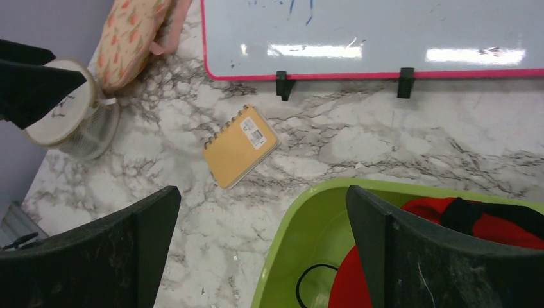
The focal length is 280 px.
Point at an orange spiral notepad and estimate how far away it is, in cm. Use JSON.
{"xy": [242, 144], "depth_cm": 38.9}
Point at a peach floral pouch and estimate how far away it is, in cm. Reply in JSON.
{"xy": [136, 16], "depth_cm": 53.3}
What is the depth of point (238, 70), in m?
0.389
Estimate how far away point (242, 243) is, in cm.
35.9
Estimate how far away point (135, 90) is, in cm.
57.0
